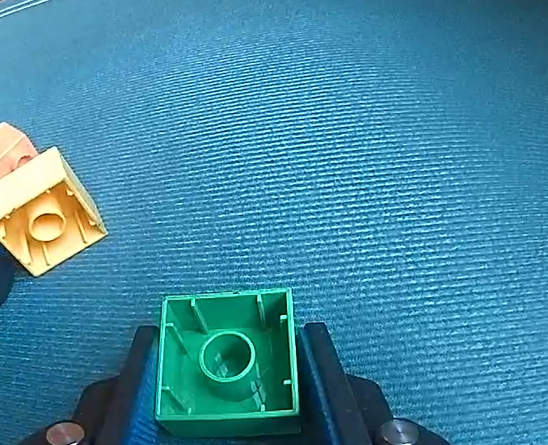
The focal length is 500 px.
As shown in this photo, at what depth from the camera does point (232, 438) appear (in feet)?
0.37

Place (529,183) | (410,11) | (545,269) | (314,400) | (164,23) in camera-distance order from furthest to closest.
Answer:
(164,23), (410,11), (529,183), (545,269), (314,400)

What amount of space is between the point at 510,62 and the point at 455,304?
0.402ft

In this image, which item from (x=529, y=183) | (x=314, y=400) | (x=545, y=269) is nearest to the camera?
(x=314, y=400)

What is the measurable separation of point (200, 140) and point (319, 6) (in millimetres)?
115

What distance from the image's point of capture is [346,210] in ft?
0.50

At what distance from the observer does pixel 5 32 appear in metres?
0.32

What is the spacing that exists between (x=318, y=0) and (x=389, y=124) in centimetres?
11.5

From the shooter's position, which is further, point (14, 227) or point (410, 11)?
point (410, 11)

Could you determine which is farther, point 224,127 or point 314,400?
point 224,127

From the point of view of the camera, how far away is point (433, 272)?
5.23 inches

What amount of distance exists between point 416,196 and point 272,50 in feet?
0.36

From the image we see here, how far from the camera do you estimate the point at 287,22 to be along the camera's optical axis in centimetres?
23.7

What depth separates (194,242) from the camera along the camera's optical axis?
0.15 m

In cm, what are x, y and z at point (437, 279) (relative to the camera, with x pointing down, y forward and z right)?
(1.6, 13.1, 4.5)

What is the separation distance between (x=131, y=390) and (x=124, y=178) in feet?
0.36

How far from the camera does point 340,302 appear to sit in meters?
0.13

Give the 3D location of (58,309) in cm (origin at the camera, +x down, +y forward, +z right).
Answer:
(2.8, 14.6, -6.9)

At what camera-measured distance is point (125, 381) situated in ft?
0.30

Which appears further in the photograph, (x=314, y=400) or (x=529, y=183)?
(x=529, y=183)

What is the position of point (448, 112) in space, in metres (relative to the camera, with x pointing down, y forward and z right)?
(-0.040, 0.174, 0.066)

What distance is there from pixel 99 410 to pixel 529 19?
0.804 ft

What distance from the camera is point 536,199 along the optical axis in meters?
0.14
